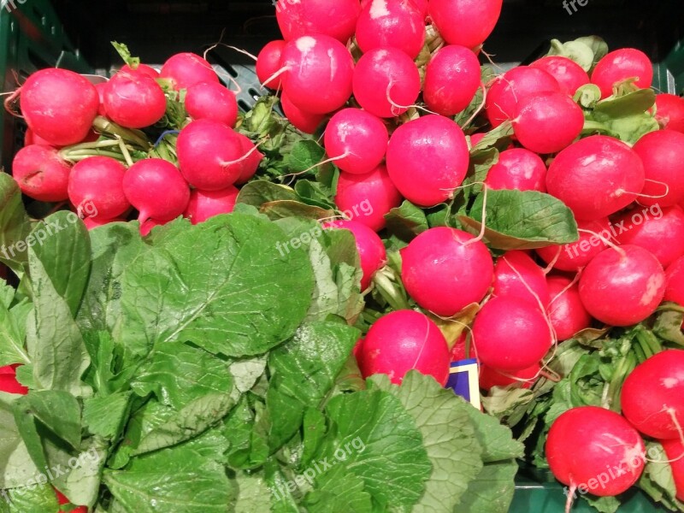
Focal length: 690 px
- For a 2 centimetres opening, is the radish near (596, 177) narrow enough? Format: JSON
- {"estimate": false}
